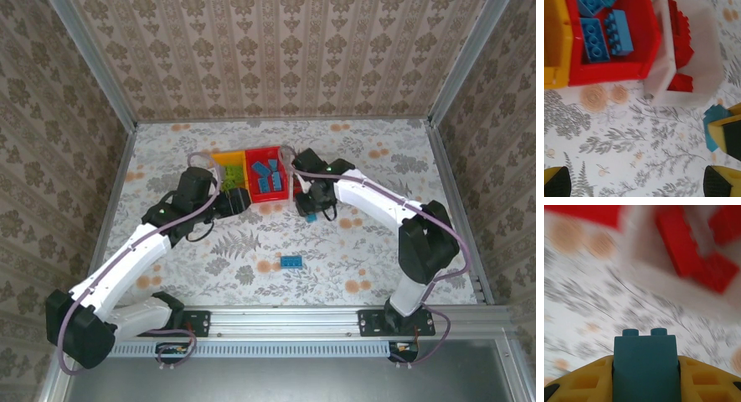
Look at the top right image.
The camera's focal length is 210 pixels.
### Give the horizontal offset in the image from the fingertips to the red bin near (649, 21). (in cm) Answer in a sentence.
To be in line with the red bin near (649, 21), the fingertips should slide 2.0 cm to the right.

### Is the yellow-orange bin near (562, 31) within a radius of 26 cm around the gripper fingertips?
Yep.

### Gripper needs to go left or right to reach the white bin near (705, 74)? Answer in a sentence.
To center on the white bin near (705, 74), the arm must translate right.

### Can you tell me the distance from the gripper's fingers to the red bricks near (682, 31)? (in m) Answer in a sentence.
The distance from the fingertips to the red bricks near (682, 31) is 0.293 m.

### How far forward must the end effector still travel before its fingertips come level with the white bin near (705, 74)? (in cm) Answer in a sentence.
Depth-wise, along the approach, the white bin near (705, 74) lies in front of the fingers by 28.6 cm.

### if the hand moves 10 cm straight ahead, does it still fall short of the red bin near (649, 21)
Yep.

